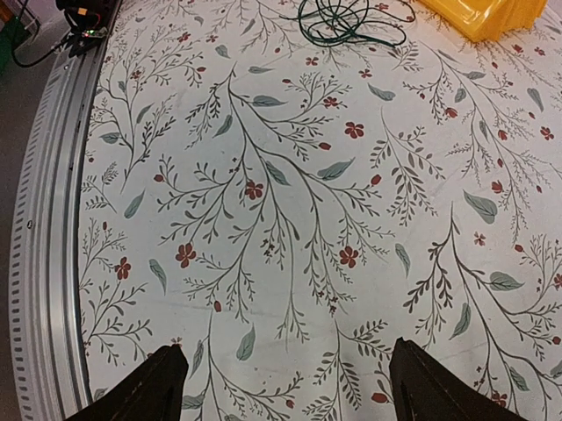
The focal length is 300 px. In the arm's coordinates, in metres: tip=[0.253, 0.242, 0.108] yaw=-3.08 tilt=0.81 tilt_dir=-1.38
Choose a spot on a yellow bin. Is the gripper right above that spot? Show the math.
Yellow bin: at (483, 19)
Spot straight below the gripper: (307, 339)
Gap right in the image ≈ 0.200 m
Gap up in the image ≈ 0.262 m
Image right, in the arm's axes = (cos(yaw), sin(yaw)) = (cos(-3.08), sin(-3.08)) = (-0.998, -0.062)
Image up, in the arm's axes = (-sin(yaw), cos(yaw)) = (0.062, -0.998)
Move = gap right × image right + gap up × image up = 0.200 × (-0.998, -0.062) + 0.262 × (0.062, -0.998) = (-0.183, -0.274) m
Target = tip + move = (0.253, 0.242) + (-0.183, -0.274) = (0.070, -0.032) m
Length of the move = √((-0.183)² + (-0.274)²) = 0.329 m
Lined up (within 0.02 m)? 0.329 ≥ 0.02, so no
